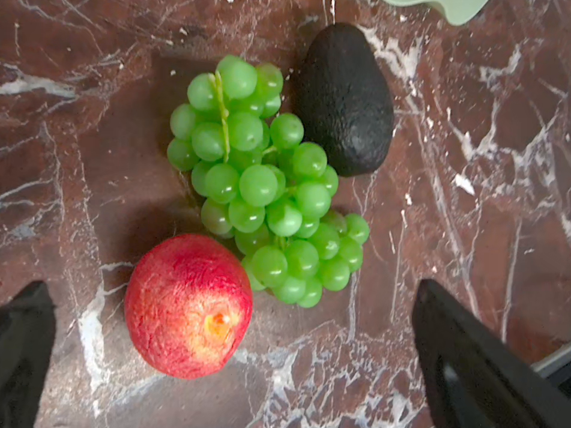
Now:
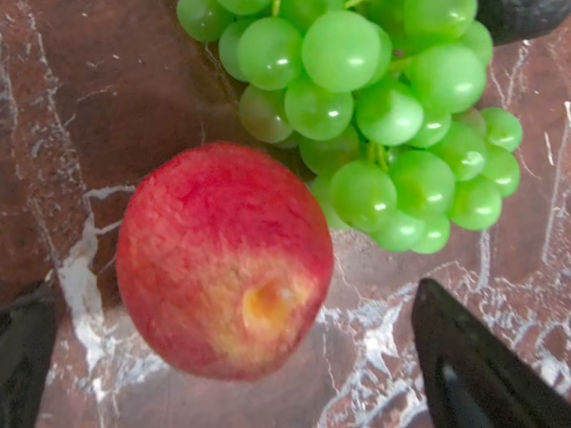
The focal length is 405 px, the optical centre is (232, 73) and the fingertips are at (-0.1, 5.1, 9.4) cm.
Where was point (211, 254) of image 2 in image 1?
[189, 294]
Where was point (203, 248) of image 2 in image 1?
[185, 291]
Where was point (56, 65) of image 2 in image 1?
[90, 182]
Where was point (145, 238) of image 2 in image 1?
[151, 288]
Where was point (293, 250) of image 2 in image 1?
[232, 293]
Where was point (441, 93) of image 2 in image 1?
[309, 207]
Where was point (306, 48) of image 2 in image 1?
[241, 182]
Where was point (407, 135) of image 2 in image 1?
[293, 231]
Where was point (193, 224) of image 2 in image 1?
[179, 278]
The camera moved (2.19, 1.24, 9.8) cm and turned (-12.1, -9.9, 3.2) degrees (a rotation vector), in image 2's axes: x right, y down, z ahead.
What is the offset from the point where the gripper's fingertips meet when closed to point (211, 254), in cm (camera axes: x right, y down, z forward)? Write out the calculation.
In image 1: (189, 294)
Lens distortion: small, but non-square pixels can throw off triangulation
Depth by eye ≈ 9.2 cm
Right of the camera ≈ -0.5 cm
Down from the camera ≈ 3.8 cm
Offset = (right, down, depth) - fingertips = (-0.5, 3.8, 9.2) - (-0.1, 5.1, 9.4) = (-0.4, -1.3, -0.2) cm
Would closing now pinch that exact spot? maybe
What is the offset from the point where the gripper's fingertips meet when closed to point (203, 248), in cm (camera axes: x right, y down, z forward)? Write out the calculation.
In image 1: (185, 291)
Lens distortion: small
Without the rotation = (185, 291) rotated by (12.1, 9.9, -3.2) degrees = (265, 190)
Disparity in x = 265 - 203 = 62 px
Pixels from centre = 265 - 232 = 33 px
Depth = (focal length × move right - pixels from centre × move ahead) / disparity = (405 × 2.19 - 33 × 9.8) / 62 = (886.95 - 323.4) / 62 = 563.55 / 62 = 9.1 cm
Right of the camera ≈ -0.7 cm
Down from the camera ≈ 3.7 cm
Offset = (right, down, depth) - fingertips = (-0.7, 3.7, 9.1) - (-0.1, 5.1, 9.4) = (-0.6, -1.4, -0.3) cm
Would closing now pinch that exact spot? maybe
